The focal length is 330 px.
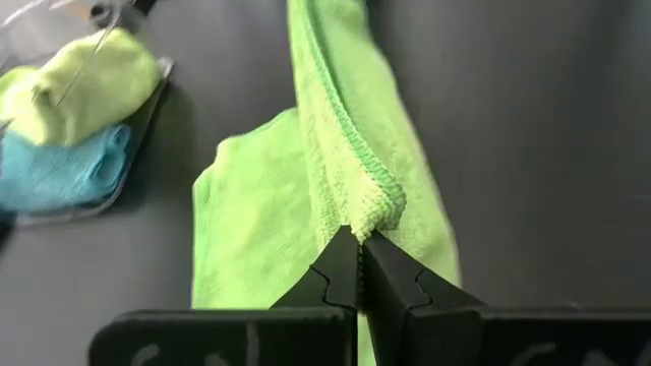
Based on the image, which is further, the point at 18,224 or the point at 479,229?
the point at 18,224

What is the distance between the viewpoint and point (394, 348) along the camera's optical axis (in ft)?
0.224

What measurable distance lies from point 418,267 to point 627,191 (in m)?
0.194

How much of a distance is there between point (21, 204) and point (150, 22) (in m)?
0.348

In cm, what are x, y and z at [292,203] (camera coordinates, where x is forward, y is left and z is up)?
(25.8, 2.8, -1.4)

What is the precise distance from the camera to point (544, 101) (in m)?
0.238

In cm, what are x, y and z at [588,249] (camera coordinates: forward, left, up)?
(18.3, -14.6, -3.6)

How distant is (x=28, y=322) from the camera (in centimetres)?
28.2

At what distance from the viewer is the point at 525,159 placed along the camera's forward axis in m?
0.220

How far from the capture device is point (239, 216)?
10.52 inches

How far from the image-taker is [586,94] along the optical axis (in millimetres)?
230

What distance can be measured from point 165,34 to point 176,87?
153mm

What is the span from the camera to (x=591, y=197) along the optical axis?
0.195 metres

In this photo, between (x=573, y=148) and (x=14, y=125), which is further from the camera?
(x=14, y=125)

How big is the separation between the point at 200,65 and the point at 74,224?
0.231 m

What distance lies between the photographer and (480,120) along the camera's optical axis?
0.809 feet

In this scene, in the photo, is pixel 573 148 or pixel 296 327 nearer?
pixel 296 327

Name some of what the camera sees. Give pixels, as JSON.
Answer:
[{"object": "towel", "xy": [336, 153]}]
